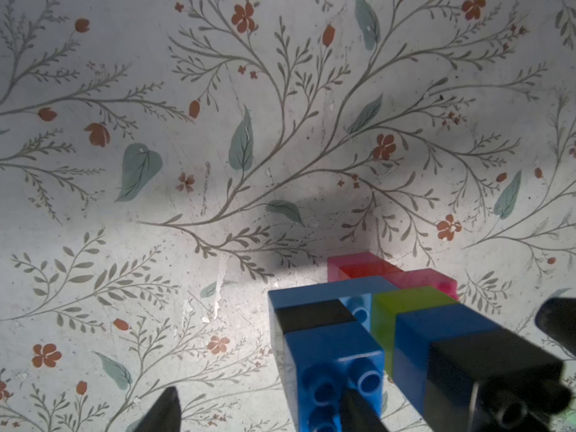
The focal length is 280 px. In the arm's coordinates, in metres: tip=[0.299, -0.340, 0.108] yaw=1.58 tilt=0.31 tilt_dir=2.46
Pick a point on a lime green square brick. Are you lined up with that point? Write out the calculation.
Lime green square brick: at (418, 299)
Where the gripper would land: (241, 295)
Gap right in the picture ≈ 0.071 m
Gap up in the picture ≈ 0.021 m
Picture right, in the arm's axes = (cos(yaw), sin(yaw)) = (cos(1.58), sin(1.58)) = (-0.009, 1.000)
Picture up, in the arm's axes = (-sin(yaw), cos(yaw)) = (-1.000, -0.009)
Move = gap right × picture right + gap up × picture up = 0.071 × (-0.009, 1.000) + 0.021 × (-1.000, -0.009) = (-0.022, 0.071) m
New position = tip + move = (0.299, -0.340) + (-0.022, 0.071) = (0.277, -0.269) m
Distance to move = √((-0.022)² + 0.071²) = 0.074 m
Lined up (within 0.02 m)? 0.074 ≥ 0.02, so no
